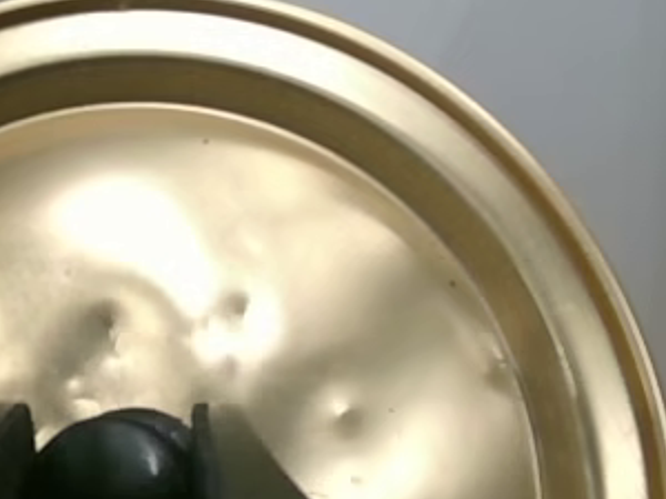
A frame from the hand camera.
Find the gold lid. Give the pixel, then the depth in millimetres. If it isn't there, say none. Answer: (147, 229), 146 millimeters
